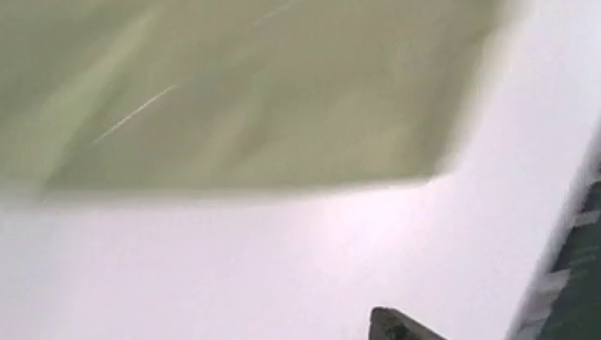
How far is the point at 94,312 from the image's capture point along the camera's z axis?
276 millimetres

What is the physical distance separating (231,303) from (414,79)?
0.363ft

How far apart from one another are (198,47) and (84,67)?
0.038 meters

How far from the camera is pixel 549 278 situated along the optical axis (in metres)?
0.314

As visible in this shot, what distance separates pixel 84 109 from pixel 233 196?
2.53 inches

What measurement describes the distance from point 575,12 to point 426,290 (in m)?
0.116

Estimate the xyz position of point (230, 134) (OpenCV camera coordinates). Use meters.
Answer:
(-0.025, -0.012, 0.254)

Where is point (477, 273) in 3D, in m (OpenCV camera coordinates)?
(0.071, 0.043, 0.307)

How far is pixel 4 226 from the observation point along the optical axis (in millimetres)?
254

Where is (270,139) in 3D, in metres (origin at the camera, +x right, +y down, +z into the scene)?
(-0.012, -0.010, 0.260)

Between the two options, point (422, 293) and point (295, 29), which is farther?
point (422, 293)

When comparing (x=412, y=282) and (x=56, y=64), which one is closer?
(x=56, y=64)

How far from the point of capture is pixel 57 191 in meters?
0.252

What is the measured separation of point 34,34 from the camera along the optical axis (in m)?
0.228

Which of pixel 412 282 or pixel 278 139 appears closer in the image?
pixel 278 139

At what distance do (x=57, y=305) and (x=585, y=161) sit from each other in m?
0.211

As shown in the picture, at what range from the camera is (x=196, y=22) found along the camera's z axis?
23.4 centimetres

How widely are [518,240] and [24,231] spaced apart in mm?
195

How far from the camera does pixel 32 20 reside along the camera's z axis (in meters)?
0.226

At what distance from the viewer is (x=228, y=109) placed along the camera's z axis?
0.249 metres

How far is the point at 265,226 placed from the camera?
0.278 m
